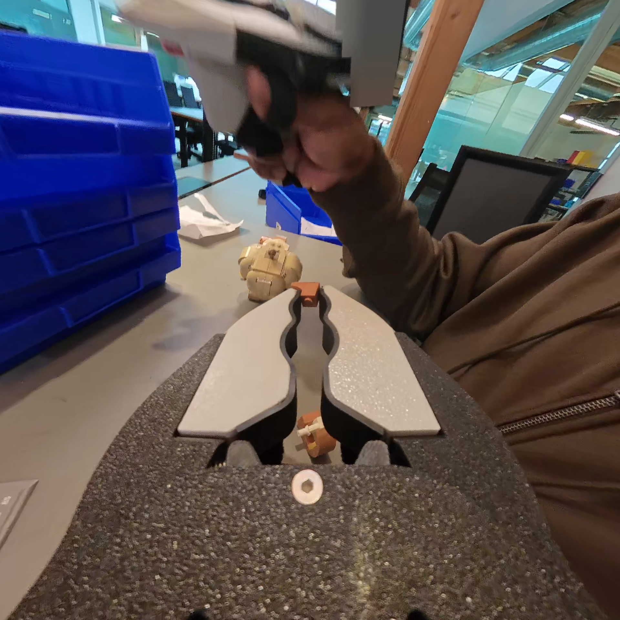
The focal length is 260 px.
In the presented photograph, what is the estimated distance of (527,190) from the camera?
0.648 m

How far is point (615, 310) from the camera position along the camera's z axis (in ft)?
0.700

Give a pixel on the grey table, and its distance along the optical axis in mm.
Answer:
[100, 362], 234 mm

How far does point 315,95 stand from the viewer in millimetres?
177

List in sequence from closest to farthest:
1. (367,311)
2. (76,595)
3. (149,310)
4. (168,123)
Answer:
(76,595), (367,311), (168,123), (149,310)

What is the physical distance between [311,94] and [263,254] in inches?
6.77

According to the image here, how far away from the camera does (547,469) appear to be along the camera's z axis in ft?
0.584

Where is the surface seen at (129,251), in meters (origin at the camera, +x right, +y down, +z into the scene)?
(-0.182, -0.059, 0.262)

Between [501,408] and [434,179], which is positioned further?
[434,179]

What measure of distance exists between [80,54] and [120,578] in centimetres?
38.7

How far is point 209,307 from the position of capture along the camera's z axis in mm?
326

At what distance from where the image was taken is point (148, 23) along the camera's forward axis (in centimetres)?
12.8

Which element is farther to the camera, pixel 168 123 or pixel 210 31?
pixel 168 123

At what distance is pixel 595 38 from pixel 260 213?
2.949 metres

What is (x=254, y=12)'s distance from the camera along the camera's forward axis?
15.9 centimetres

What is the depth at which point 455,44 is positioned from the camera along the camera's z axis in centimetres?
118.2

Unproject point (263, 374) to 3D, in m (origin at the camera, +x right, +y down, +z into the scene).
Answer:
(-0.014, 0.019, 0.079)

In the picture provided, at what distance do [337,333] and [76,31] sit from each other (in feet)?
27.172
